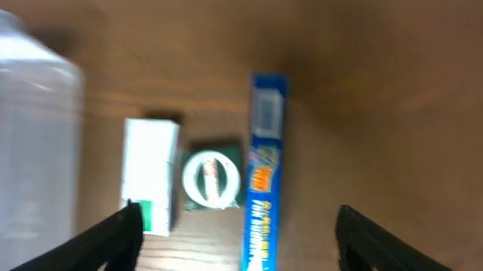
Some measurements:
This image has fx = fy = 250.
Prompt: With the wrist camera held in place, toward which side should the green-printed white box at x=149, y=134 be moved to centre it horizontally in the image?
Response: right

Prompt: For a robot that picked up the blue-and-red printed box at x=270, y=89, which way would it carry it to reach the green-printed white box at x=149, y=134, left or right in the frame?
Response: left

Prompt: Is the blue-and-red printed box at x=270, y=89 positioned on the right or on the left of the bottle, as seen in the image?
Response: right

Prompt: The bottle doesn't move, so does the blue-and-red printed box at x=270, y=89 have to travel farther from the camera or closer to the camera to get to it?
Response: farther

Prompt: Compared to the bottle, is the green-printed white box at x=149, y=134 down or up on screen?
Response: down

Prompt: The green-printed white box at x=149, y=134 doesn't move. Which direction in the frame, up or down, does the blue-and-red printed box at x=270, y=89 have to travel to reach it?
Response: down

